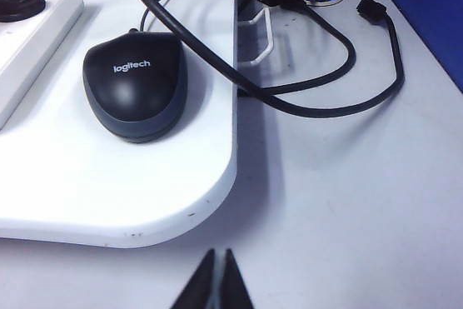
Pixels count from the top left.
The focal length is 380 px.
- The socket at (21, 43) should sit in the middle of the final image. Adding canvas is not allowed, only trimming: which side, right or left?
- right
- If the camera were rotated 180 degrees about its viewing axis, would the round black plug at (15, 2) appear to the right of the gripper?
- yes
